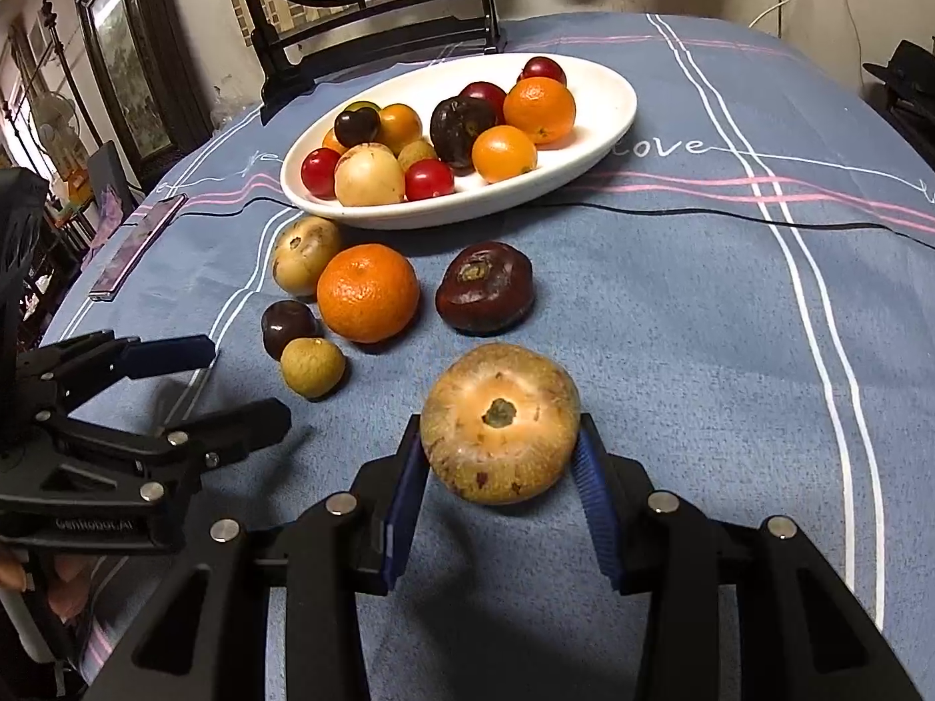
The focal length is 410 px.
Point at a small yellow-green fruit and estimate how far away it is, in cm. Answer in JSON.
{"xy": [312, 367], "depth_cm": 14.9}
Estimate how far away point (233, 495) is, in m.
0.14
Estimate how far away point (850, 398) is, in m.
0.11
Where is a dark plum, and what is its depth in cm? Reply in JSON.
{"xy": [288, 326], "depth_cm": 16.4}
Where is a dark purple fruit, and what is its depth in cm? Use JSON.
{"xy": [485, 284], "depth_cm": 16.1}
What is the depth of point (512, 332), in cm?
16.5
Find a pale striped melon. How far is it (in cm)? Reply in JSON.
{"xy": [303, 254], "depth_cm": 18.6}
